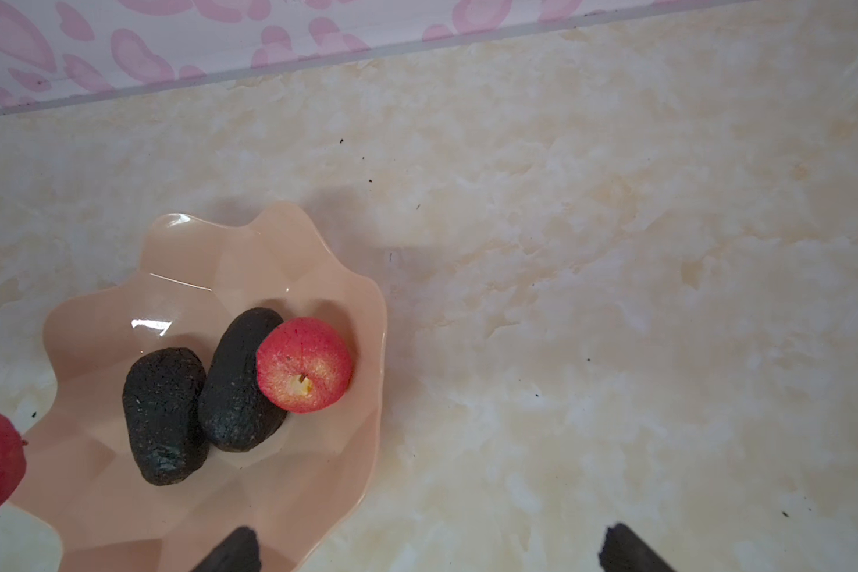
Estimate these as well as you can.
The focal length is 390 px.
Would shoving the avocado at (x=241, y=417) rightward bring it closer to the middle of the picture?
Yes
Imagine arms parked at each side of the frame. Which arm, left or right, would need to stretch less to reach the bowl at (x=136, y=531)?
Left
